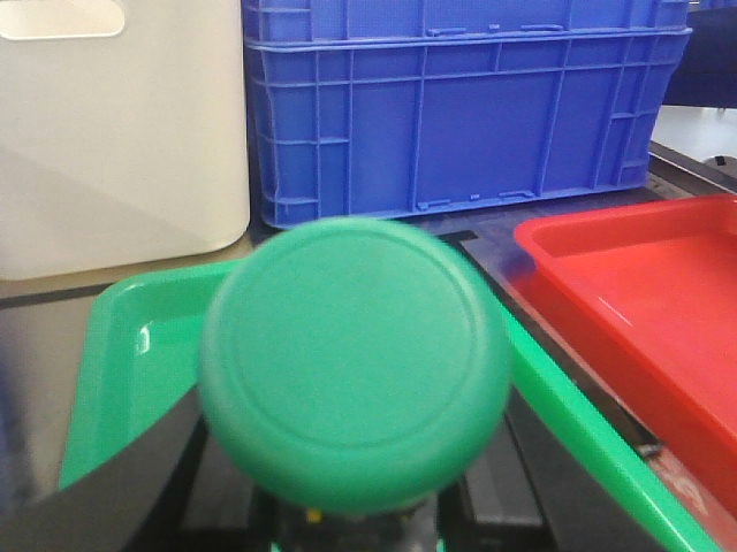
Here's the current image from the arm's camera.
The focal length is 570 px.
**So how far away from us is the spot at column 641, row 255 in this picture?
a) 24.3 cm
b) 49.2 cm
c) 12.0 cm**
b

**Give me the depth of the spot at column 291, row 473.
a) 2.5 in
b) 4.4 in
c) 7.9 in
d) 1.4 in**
a

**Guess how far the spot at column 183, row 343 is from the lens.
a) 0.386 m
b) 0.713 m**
a

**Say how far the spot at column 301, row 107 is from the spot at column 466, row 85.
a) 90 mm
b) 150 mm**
b

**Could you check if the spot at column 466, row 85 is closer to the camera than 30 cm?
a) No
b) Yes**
a

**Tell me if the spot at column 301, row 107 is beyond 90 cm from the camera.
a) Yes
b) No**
b

